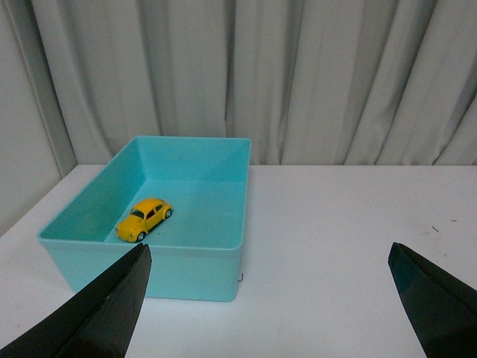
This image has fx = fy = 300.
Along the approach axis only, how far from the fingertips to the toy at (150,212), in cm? 31.1 centimeters
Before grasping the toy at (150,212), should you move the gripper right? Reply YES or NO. NO
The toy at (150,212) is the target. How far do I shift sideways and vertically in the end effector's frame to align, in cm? left 14.9 centimeters and down 20.8 centimeters
